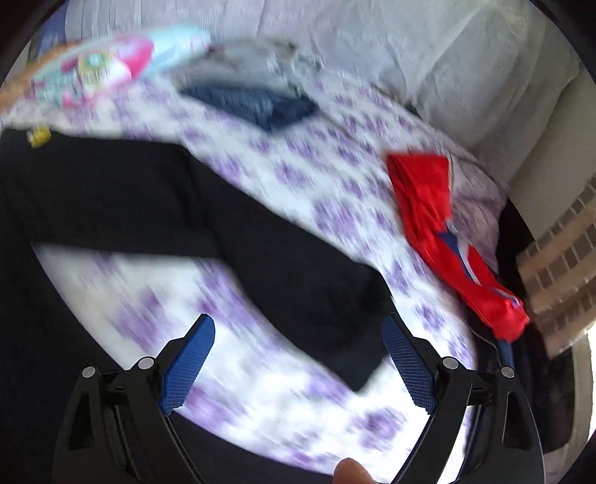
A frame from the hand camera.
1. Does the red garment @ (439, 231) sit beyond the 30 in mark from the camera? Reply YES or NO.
NO
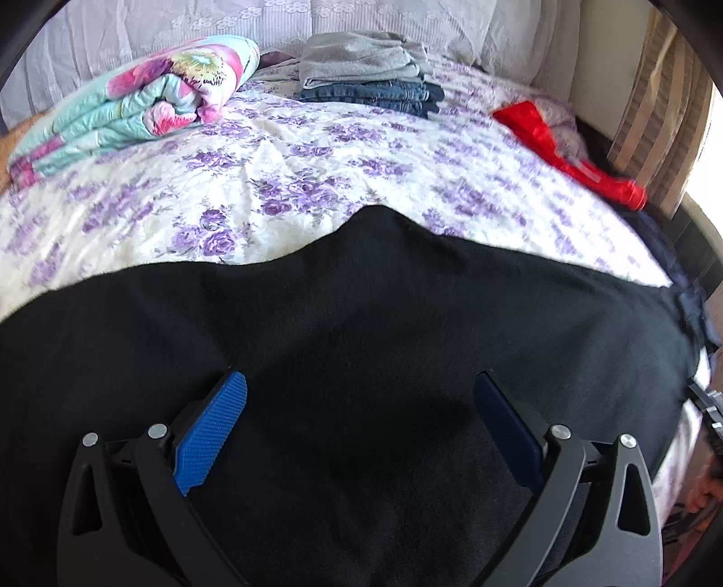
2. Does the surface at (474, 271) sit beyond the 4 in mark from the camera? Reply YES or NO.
YES
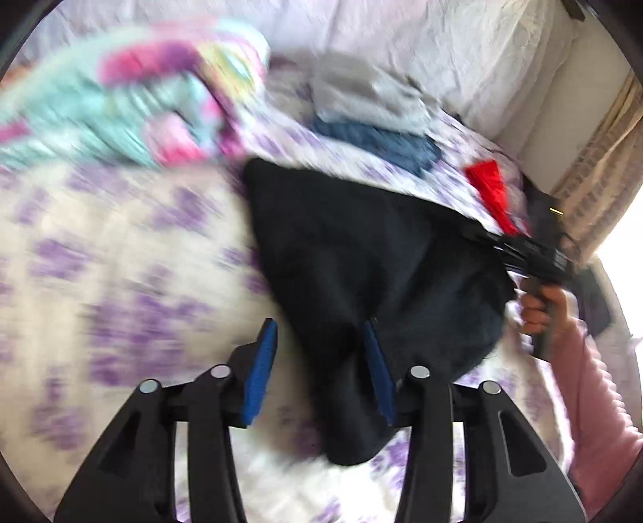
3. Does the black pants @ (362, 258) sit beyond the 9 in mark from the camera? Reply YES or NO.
NO
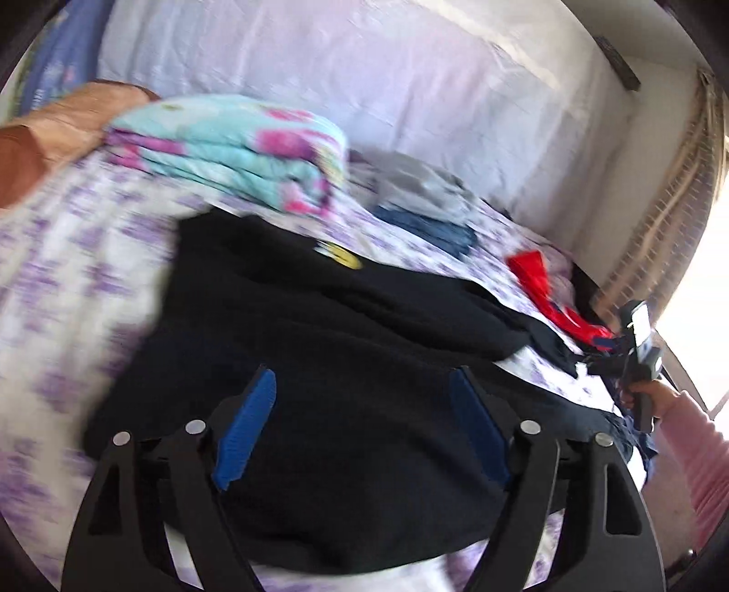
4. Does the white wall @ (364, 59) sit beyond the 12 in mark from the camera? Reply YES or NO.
YES
